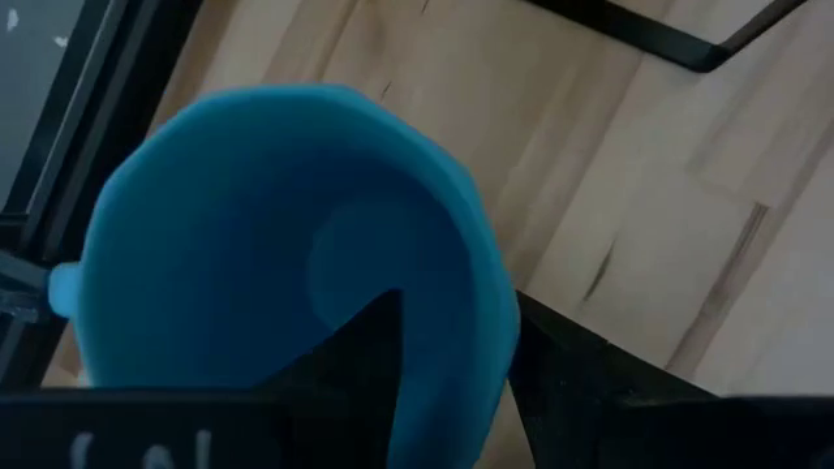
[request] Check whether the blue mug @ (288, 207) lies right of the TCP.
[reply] No
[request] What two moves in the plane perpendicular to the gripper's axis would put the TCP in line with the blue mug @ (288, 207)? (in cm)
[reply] Left by 5.0 centimetres / up by 2.1 centimetres
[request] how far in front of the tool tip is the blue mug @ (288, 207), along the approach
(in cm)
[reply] 2.6 centimetres
